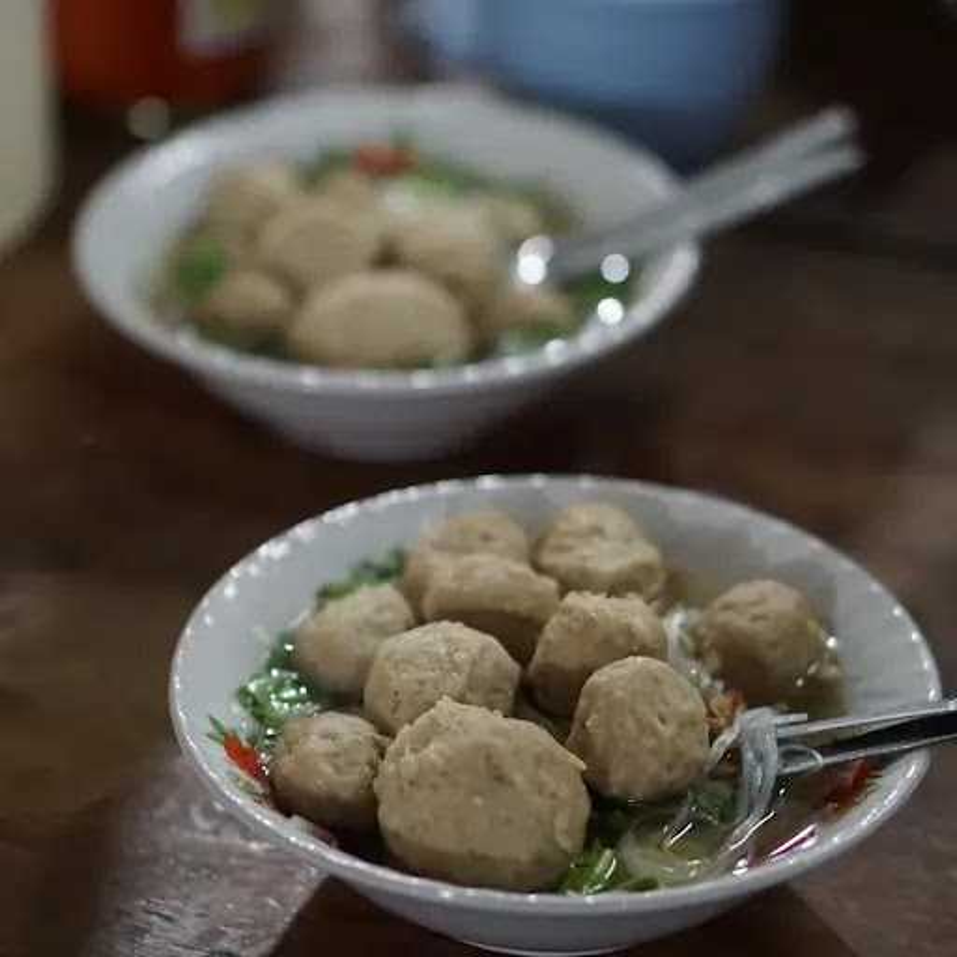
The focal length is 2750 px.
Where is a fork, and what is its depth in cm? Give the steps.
Position in the image: (709, 200)
Opposite edges: (518, 279), (855, 137)
Apparent size = √((855 - 518)² + (279 - 137)²) = 366 px
Physical size ≈ 11.1 cm
Distance from the camera = focal length · physical size / apparent size = 2750 · 11.1 / 366 = 83.4 cm
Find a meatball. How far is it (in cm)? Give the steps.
Position in the image: (483, 800)
Opposite edges: (382, 765), (584, 836)
Apparent size = √((584 - 382)² + (836 - 765)²) = 214 px
Physical size ≈ 4.4 cm
Distance from the camera = focal length · physical size / apparent size = 2750 · 4.4 / 214 = 56.5 cm
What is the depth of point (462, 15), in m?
0.96
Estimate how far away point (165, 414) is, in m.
0.80
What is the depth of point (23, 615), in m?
0.70
